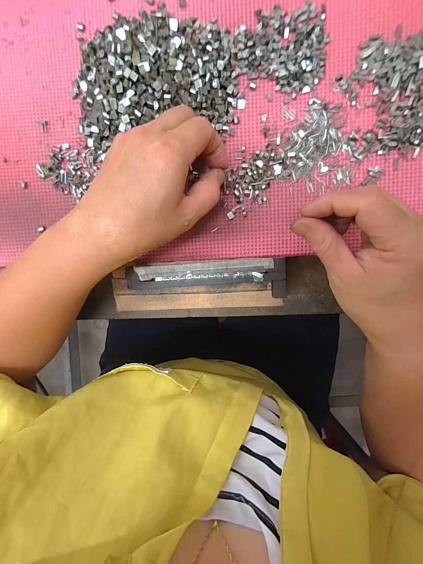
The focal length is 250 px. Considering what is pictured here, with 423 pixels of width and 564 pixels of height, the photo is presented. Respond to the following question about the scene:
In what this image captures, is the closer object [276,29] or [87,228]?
[87,228]

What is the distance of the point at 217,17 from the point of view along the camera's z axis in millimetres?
229

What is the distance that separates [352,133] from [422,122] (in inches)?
2.20

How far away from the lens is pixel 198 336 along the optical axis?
489 millimetres

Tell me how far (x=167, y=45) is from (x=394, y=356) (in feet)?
1.017

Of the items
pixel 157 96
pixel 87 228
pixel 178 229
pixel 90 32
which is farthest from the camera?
pixel 90 32

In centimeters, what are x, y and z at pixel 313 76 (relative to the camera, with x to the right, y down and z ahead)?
(9.1, -18.4, 22.7)

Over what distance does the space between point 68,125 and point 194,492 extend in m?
0.338

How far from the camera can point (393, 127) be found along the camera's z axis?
224mm

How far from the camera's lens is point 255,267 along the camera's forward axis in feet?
0.766

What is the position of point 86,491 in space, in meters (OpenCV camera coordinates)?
(-0.082, 0.139, 0.168)

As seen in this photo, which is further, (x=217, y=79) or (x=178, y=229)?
(x=217, y=79)

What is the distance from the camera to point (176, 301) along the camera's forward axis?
27.2 cm

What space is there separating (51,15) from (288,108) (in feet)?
0.775

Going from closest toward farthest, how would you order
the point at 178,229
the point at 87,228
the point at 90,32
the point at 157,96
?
1. the point at 87,228
2. the point at 178,229
3. the point at 157,96
4. the point at 90,32

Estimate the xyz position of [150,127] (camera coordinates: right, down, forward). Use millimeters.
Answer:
(-39, -100, 164)

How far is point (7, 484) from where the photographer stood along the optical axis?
143 millimetres

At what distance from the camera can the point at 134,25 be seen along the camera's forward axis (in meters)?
0.226

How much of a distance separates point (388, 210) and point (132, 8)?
285 millimetres

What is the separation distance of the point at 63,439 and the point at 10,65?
1.104 feet

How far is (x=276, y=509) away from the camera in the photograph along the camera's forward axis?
18.6cm

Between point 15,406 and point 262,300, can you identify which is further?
point 262,300

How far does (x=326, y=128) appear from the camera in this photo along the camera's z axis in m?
0.230
